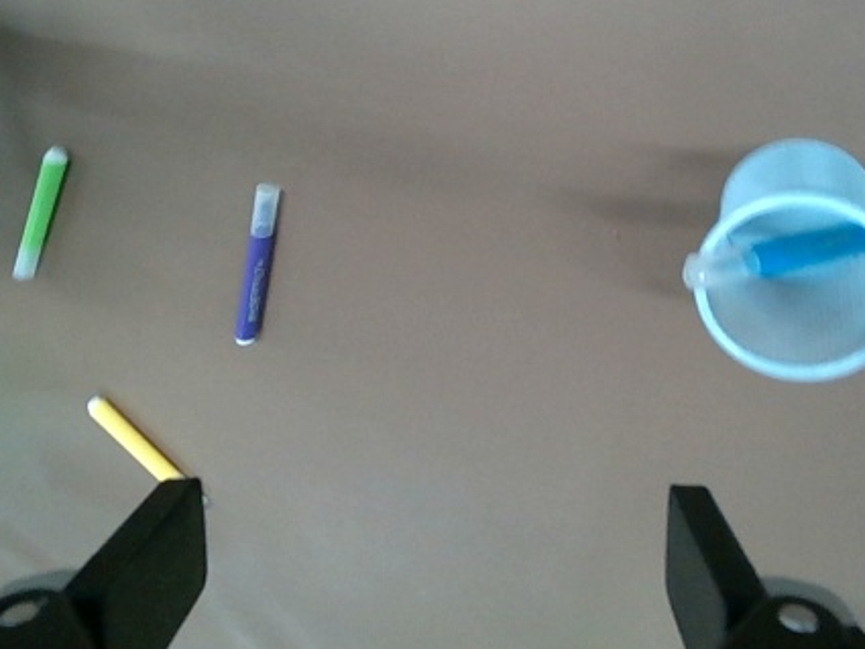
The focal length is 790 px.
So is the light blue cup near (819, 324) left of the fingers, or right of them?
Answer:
right
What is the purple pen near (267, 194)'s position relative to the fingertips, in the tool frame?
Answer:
left by 14 cm; up by 3 cm; forward by 38 cm
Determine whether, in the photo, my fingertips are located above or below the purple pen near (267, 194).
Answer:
below
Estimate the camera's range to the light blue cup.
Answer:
39 cm
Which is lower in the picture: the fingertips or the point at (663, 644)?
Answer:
the point at (663, 644)
